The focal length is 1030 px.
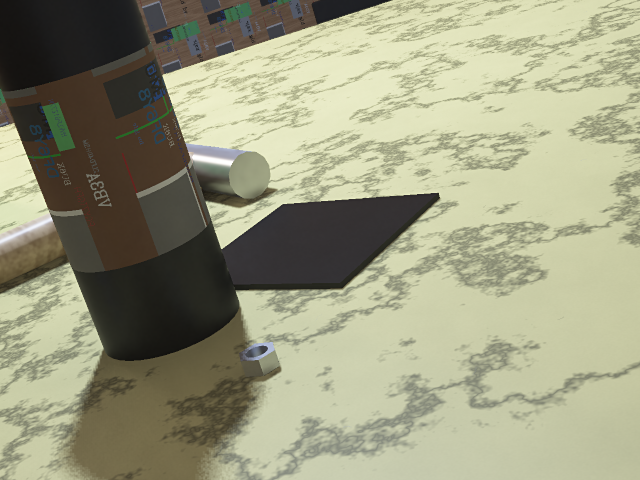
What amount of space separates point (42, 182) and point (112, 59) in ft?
0.188

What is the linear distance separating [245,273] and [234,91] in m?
0.472

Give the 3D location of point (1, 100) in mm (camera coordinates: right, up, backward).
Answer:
(-846, 370, -2748)

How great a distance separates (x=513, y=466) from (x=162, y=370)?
167 millimetres

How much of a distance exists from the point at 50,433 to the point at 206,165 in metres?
0.250

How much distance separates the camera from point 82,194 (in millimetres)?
389

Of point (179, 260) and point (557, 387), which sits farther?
point (179, 260)

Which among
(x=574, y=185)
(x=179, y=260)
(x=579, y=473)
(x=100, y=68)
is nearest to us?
(x=579, y=473)

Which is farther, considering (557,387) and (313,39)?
(313,39)

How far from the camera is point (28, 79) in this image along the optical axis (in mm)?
376

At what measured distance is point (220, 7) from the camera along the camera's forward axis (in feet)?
9.759

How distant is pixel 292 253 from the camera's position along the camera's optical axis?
471 mm

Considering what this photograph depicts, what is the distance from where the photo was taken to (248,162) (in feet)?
1.895

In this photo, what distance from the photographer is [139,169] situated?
0.390 m

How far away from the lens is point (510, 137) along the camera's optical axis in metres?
0.551

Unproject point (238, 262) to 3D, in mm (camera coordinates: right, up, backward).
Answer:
(-38, -10, -481)

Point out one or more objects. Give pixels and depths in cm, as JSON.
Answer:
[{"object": "nut", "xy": [259, 359], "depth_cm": 36.6}]

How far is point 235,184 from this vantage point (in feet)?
1.886
